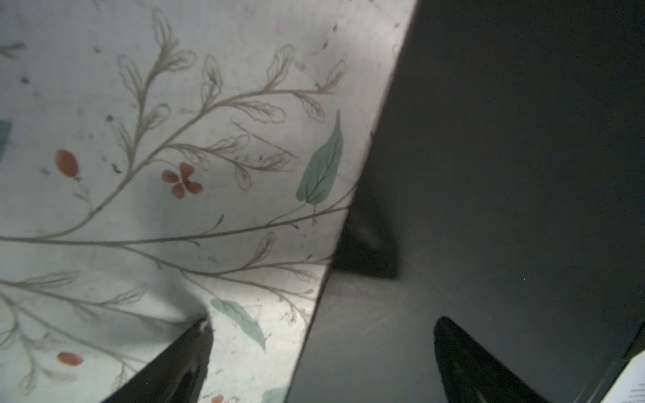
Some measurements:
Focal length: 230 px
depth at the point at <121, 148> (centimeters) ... 7.3
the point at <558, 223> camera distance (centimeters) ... 12.1
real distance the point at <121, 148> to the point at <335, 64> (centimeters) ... 7.6
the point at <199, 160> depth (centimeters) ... 7.9
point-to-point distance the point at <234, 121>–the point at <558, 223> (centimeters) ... 16.7
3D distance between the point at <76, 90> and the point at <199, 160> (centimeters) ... 3.7
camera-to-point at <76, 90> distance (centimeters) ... 6.8
